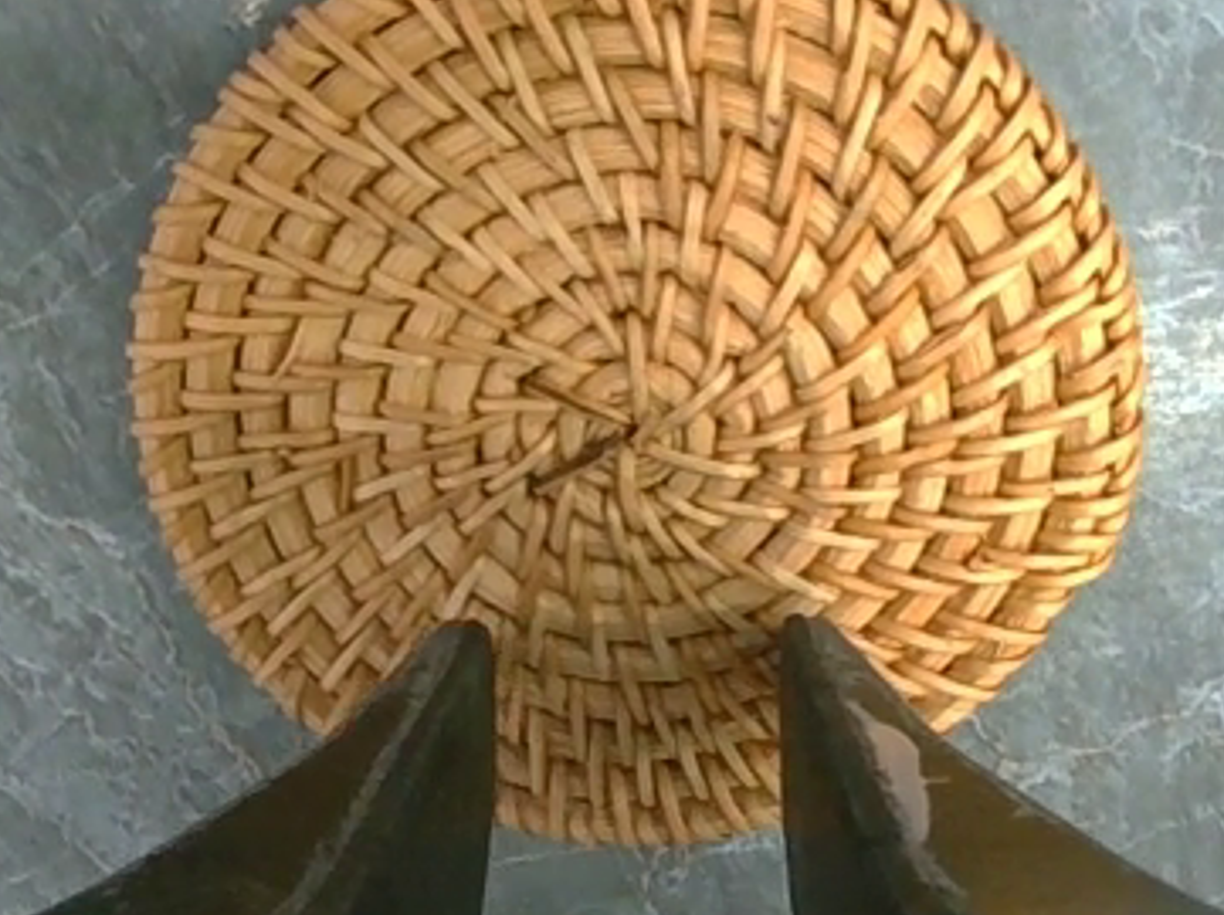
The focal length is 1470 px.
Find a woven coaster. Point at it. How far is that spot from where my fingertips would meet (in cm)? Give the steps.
Where the fingertips would meet: pixel (630, 652), depth ≈ 14.9 cm
Woven coaster: pixel (642, 347), depth ≈ 14.1 cm
Ahead = object depth - fingertip depth = 14.1 - 14.9 = -0.8 cm
Right of the fingertips ≈ 0.1 cm
Down from the fingertips ≈ -3.0 cm
Total distance = √(ahead² + right² + down²) = √((-0.8)² + 0.1² + (-3.0)²) = 3.1 cm
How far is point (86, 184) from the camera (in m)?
0.145
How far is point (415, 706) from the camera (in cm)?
11.5
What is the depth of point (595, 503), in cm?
14.7
